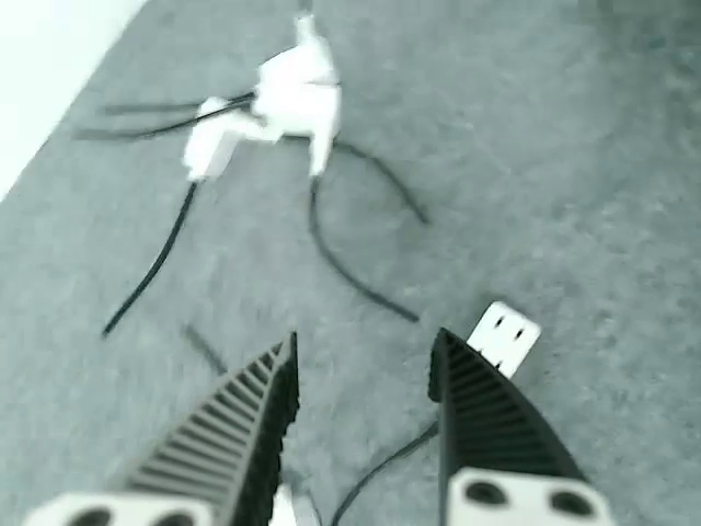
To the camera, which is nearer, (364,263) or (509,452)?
(509,452)

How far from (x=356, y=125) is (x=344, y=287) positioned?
9.6 cm

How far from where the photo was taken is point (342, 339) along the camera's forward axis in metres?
0.293

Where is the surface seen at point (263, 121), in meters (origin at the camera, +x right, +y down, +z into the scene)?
(-0.048, -0.086, 0.306)

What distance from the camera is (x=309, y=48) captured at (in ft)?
0.976

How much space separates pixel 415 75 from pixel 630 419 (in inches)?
8.85

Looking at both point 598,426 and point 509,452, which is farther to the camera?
point 598,426

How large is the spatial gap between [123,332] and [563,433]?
28.6cm

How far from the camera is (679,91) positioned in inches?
10.52

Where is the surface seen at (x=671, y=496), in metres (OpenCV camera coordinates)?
(0.178, 0.127, 0.265)

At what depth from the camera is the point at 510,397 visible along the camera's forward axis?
99 millimetres

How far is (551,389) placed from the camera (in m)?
0.276

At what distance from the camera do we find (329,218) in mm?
294

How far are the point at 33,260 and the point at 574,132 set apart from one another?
37.2cm

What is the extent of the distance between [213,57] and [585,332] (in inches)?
10.84

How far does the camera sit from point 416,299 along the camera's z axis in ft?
0.937

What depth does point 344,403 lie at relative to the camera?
29.2 centimetres

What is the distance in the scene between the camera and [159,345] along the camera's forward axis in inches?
13.31

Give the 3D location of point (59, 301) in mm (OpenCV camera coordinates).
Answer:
(-204, 29, 361)

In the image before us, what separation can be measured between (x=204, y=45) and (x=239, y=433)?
0.286 metres
